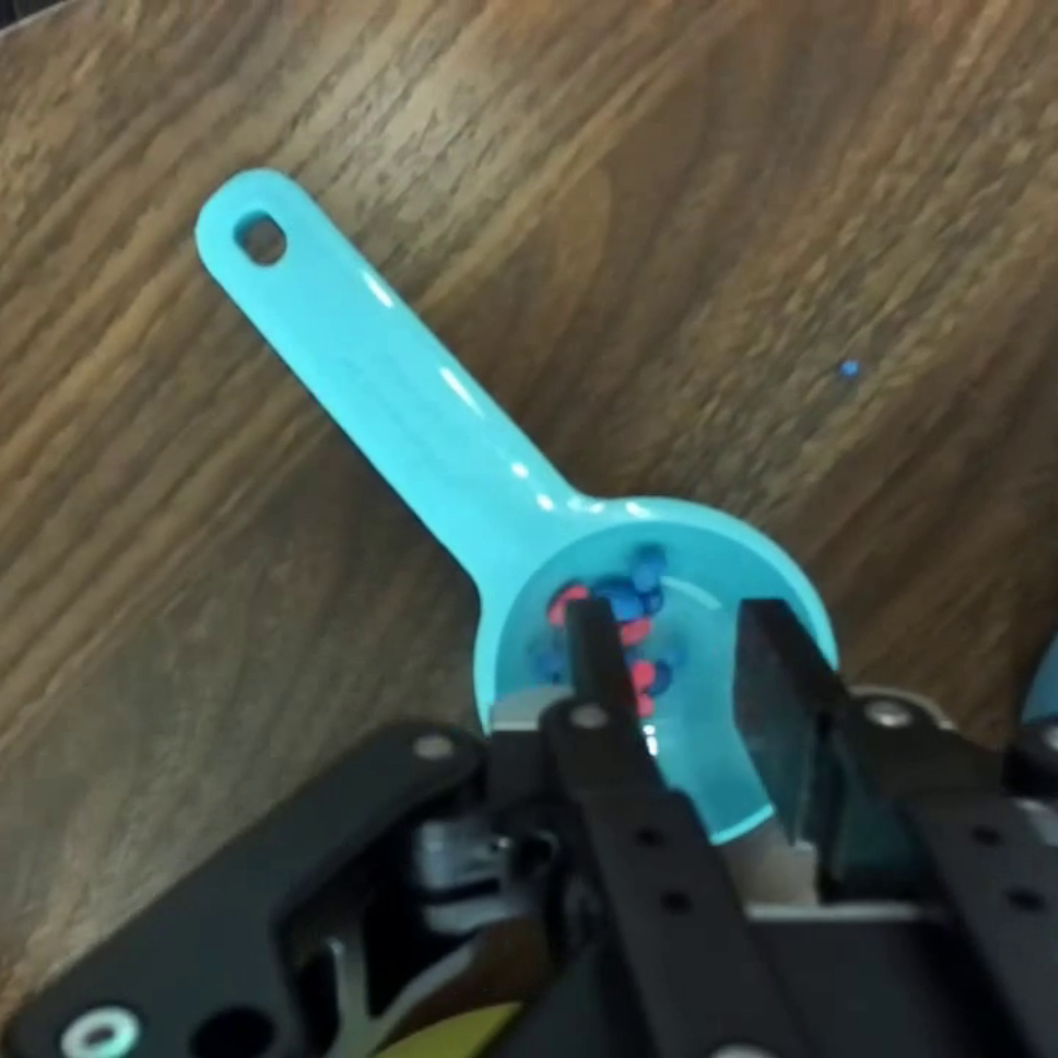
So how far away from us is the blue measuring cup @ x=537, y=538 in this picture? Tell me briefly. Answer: That's 0.192 meters.
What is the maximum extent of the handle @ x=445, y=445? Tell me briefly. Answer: Maybe 0.088 meters.
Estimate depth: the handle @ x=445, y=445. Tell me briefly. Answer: About 0.197 meters from the camera.
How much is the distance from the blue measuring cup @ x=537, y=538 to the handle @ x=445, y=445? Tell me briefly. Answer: Around 0.024 meters.
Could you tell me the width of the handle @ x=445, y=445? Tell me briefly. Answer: Around 0.024 meters across.
